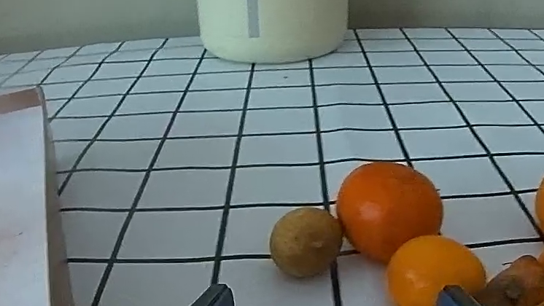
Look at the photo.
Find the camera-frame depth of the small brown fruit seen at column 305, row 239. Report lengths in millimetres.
Along the camera's viewing axis, the small brown fruit seen at column 305, row 239 is 201 millimetres out.

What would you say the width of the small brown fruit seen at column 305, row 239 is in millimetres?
To grasp the small brown fruit seen at column 305, row 239, the gripper must open about 26 millimetres.

